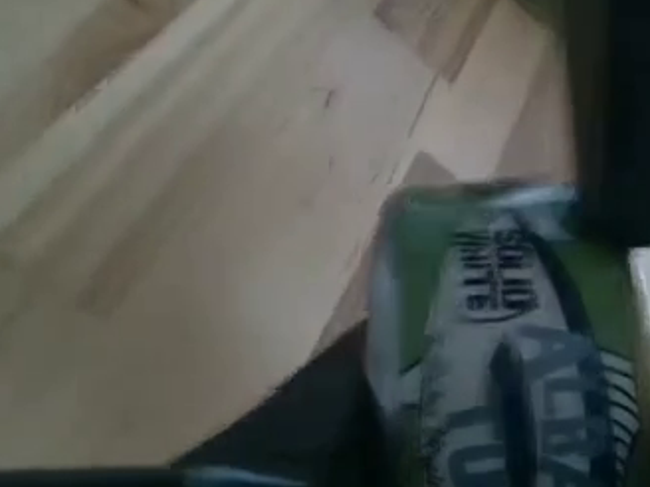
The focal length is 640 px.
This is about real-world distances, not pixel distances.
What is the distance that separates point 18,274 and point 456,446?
0.395ft

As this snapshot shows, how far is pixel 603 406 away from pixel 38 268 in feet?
0.434

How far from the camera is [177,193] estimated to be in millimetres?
182

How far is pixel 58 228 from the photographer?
6.47 inches

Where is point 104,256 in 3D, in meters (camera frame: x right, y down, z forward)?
(-0.052, 0.003, 0.167)

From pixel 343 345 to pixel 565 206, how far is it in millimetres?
36

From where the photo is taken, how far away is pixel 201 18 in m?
0.207

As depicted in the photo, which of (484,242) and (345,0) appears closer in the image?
(484,242)

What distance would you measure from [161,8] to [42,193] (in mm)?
71

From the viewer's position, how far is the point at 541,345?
0.071 metres

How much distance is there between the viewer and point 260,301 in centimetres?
18.1

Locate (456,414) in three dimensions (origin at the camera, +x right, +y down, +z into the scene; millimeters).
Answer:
(15, 19, 71)

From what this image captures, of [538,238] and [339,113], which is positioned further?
[339,113]

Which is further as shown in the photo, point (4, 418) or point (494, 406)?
point (4, 418)

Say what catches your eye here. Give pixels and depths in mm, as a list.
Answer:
- label wall [482,295]: 76 mm
- green-labelled tin [514,353]: 72 mm

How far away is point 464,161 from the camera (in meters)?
0.241

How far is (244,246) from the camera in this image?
185mm

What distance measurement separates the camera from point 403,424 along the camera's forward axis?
72 millimetres
